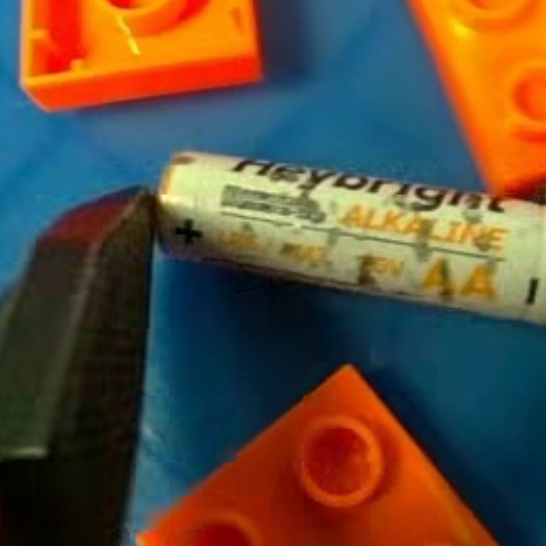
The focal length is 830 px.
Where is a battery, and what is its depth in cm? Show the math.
Position in the image: (400, 239)
Opposite edges: (354, 288), (372, 179)
Apparent size = √((372 − 354)² + (288 − 179)²) = 110 px
Actual size ≈ 1.3 cm
Distance from the camera = focal length × actual size / apparent size = 830 × 1.3 / 110 = 9.8 cm
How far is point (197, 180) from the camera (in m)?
0.10
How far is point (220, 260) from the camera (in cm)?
10.2
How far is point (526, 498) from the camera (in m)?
0.09
